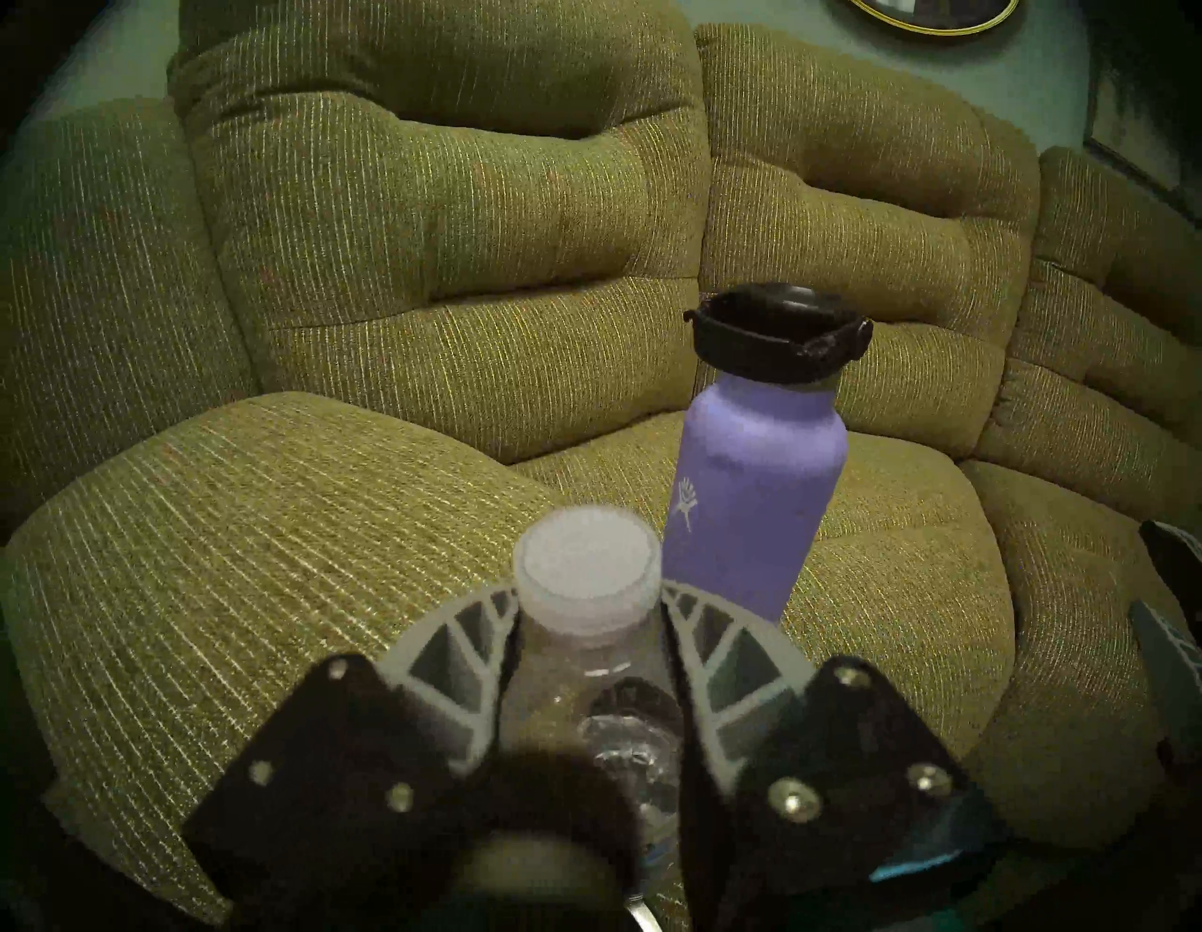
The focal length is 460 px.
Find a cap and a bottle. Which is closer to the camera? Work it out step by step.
Cap: at (586, 564), depth: about 10.0 cm
Bottle: at (761, 457), depth: about 17.7 cm
Compare the depths: 10.0 < 17.7
Closer: cap
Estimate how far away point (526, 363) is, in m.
0.56
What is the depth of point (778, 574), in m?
0.21
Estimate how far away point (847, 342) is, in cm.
15.3
